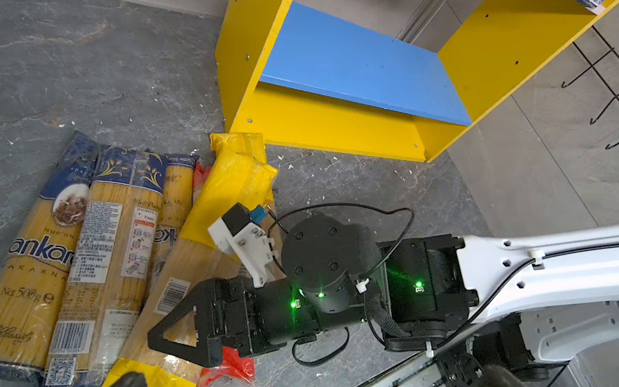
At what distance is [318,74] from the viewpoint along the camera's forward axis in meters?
0.55

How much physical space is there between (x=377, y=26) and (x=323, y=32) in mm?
421

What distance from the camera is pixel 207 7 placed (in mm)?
726

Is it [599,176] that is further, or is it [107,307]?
[599,176]

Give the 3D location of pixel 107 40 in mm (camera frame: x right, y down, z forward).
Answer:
(-334, -237, 573)

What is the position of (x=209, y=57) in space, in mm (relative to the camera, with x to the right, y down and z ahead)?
(-191, -246, 663)

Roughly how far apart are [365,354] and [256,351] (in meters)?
0.27

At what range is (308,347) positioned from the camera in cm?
48.0

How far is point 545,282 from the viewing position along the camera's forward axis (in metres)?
0.27

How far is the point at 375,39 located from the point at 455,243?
1.710 feet

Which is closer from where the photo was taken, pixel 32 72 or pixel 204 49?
pixel 32 72

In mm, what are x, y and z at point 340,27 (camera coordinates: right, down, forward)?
(60, -297, 654)

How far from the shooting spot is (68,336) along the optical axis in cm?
34.2

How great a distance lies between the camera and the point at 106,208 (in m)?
0.40

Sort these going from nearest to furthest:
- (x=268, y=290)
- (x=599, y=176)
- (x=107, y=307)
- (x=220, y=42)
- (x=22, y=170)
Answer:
(x=268, y=290)
(x=107, y=307)
(x=22, y=170)
(x=220, y=42)
(x=599, y=176)

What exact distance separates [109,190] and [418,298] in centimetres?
36.5

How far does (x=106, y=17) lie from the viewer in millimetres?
596

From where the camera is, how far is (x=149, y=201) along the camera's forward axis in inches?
16.94

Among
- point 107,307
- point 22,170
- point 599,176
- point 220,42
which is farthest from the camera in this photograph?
point 599,176

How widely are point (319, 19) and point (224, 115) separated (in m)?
0.24

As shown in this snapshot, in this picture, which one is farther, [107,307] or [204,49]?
[204,49]

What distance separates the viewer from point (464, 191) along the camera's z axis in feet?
2.79

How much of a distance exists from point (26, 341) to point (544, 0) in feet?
2.87
